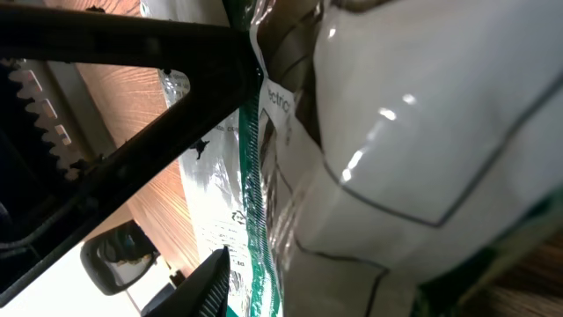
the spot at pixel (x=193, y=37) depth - 6.0 cm.
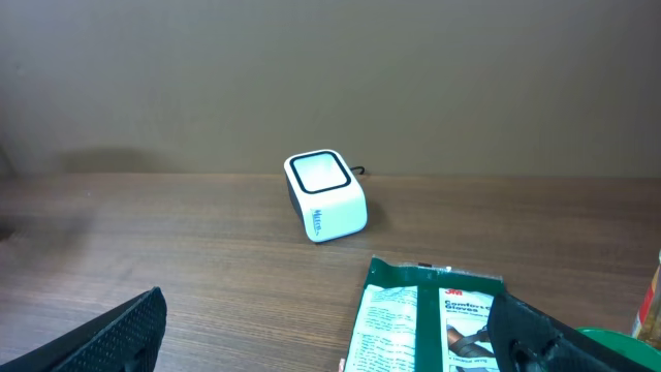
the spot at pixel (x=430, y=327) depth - 27.7 cm.
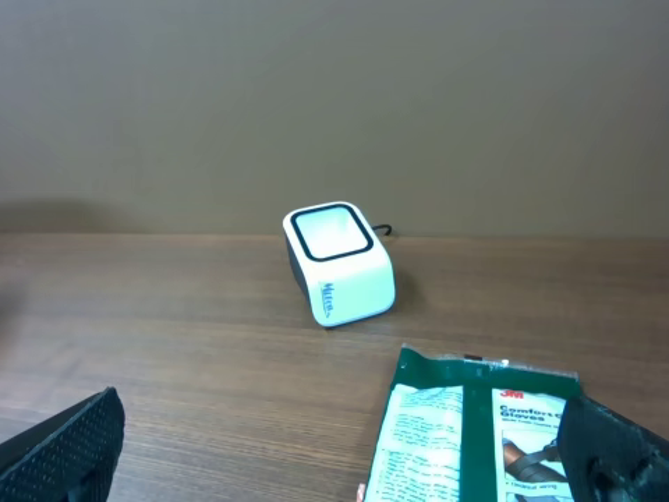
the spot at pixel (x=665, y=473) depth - 6.4 cm.
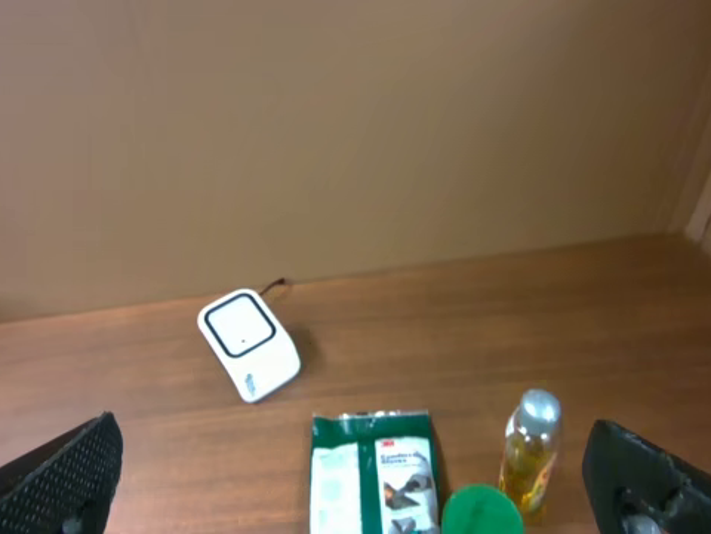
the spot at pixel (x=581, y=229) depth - 77.7 cm.
